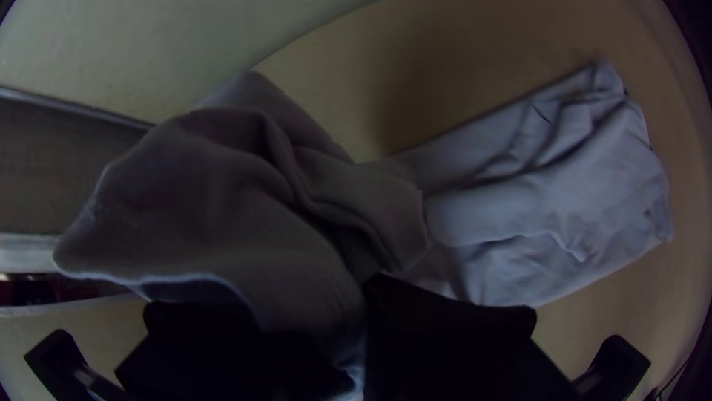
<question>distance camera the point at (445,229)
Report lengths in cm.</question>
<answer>approx. 23.4 centimeters</answer>
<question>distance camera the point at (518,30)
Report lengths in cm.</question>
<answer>approx. 21.1 centimeters</answer>
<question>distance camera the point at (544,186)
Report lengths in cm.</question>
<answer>approx. 18.8 centimeters</answer>
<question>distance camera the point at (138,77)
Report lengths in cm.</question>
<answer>approx. 27.7 centimeters</answer>
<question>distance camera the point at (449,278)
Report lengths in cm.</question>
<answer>approx. 23.5 centimeters</answer>
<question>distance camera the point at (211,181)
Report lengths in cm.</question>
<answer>approx. 7.8 centimeters</answer>
